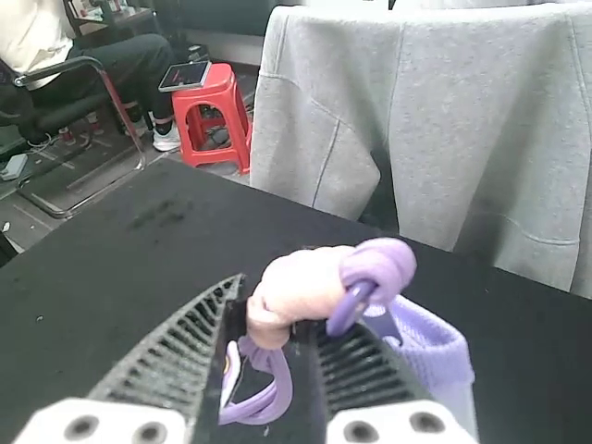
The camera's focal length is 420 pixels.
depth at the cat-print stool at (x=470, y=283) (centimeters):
No cat-print stool in this image.
red stool pixel:
(x=209, y=97)
pixel (x=376, y=153)–the grey garment at (x=443, y=139) distance (centimeters):
12.1
